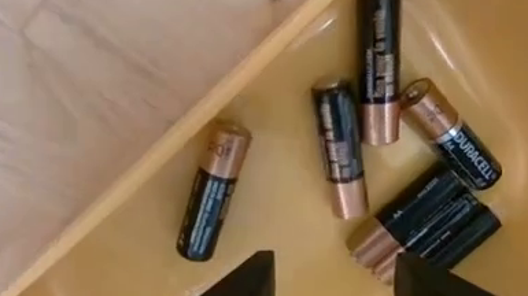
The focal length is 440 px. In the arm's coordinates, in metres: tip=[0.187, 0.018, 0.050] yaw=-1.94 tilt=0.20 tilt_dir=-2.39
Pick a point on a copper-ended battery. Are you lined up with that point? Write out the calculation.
Copper-ended battery: at (225, 154)
Going straight down, the gripper lands at: (297, 171)
Gap right in the picture: about -0.025 m
Gap up in the picture: about 0.012 m
Picture right, in the arm's axes = (cos(yaw), sin(yaw)) = (cos(-1.94), sin(-1.94)) = (-0.361, -0.933)
Picture up, in the arm's axes = (-sin(yaw), cos(yaw)) = (0.933, -0.361)
Move = gap right * picture right + gap up * picture up = -0.025 * (-0.361, -0.933) + 0.012 * (0.933, -0.361) = (0.020, 0.019) m
Target = tip + move = (0.187, 0.018) + (0.020, 0.019) = (0.207, 0.037) m
Distance to move = sqrt(0.020^2 + 0.019^2) = 0.028 m
Lined up (within 0.02 m)? 0.028 >= 0.02, so no
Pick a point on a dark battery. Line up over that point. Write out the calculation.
Dark battery: at (377, 2)
Going straight down, the gripper lands at: (297, 171)
Gap right in the picture: about 0.022 m
Gap up in the picture: about 0.057 m
Picture right, in the arm's axes = (cos(yaw), sin(yaw)) = (cos(-1.94), sin(-1.94)) = (-0.361, -0.933)
Picture up, in the arm's axes = (-sin(yaw), cos(yaw)) = (0.933, -0.361)
Move = gap right * picture right + gap up * picture up = 0.022 * (-0.361, -0.933) + 0.057 * (0.933, -0.361) = (0.045, -0.041) m
Target = tip + move = (0.187, 0.018) + (0.045, -0.041) = (0.232, -0.023) m
Distance to move = sqrt(0.045^2 + (-0.041)^2) = 0.061 m
Lined up before moving (within 0.02 m)? 0.061 >= 0.02, so no
